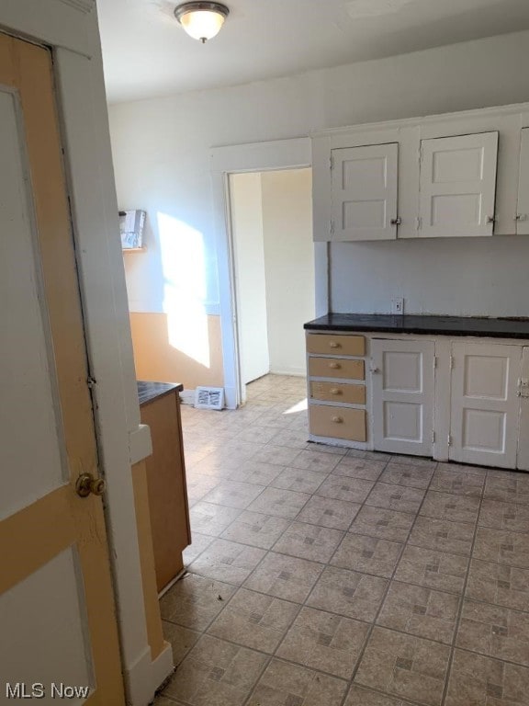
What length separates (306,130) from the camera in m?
3.91

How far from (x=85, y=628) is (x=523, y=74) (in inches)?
146

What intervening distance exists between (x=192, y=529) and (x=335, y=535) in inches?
29.1

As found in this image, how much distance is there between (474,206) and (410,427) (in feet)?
4.69

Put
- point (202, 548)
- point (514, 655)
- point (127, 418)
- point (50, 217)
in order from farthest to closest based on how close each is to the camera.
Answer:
point (202, 548), point (514, 655), point (127, 418), point (50, 217)

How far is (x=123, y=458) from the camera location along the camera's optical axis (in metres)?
1.54

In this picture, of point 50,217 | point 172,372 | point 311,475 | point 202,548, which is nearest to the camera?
point 50,217

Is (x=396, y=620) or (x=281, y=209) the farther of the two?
(x=281, y=209)

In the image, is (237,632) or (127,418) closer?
(127,418)

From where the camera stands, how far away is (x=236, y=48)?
129 inches

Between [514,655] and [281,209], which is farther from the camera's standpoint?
[281,209]

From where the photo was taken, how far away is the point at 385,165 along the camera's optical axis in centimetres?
335

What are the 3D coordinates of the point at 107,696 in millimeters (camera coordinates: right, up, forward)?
(-454, -994, 1529)

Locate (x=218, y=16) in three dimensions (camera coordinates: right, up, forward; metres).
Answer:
(-0.23, 1.70, 2.66)

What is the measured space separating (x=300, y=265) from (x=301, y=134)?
5.10ft

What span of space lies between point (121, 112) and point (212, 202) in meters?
1.20

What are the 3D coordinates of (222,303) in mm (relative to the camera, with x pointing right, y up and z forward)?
(-359, 422, 4535)

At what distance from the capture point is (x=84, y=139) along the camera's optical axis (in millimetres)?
1332

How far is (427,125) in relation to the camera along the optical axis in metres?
3.22

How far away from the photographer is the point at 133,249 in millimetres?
4770

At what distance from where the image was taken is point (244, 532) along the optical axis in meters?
2.70

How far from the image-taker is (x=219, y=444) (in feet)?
12.7

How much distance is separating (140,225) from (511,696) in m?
4.21
